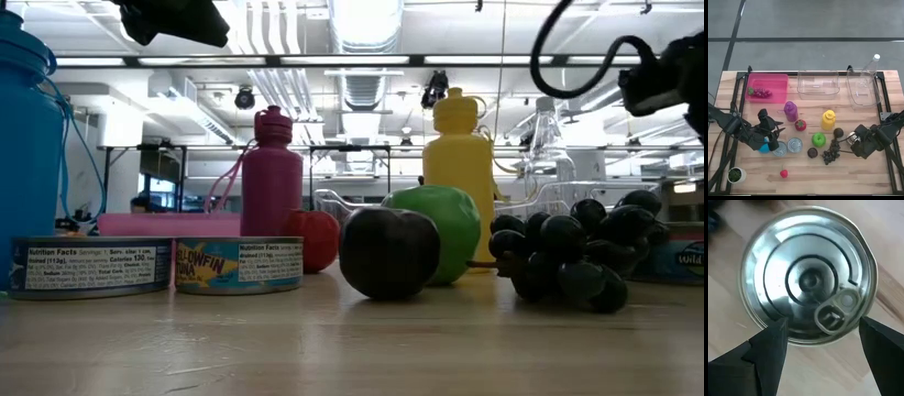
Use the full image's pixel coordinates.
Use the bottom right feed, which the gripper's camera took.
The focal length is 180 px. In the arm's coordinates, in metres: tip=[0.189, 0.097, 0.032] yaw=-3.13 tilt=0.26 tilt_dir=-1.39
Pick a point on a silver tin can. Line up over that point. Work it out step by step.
Silver tin can: at (809, 277)
Spot straight below the gripper: (827, 321)
Offset right in the image ≈ -0.014 m
Offset up in the image ≈ 0.031 m
Image right, in the arm's axes = (cos(yaw), sin(yaw)) = (cos(-3.13), sin(-3.13)) = (-1.000, -0.012)
Image up, in the arm's axes = (-sin(yaw), cos(yaw)) = (0.012, -1.000)
Move = offset right × image right + offset up × image up = -0.014 × (-1.000, -0.012) + 0.031 × (0.012, -1.000) = (0.014, -0.031) m
Target = tip + move = (0.189, 0.097) + (0.014, -0.031) = (0.203, 0.066) m
Distance to move = √(0.014² + (-0.031)²) = 0.034 m
Already lined up (within 0.02 m)? 0.034 ≥ 0.02, so no
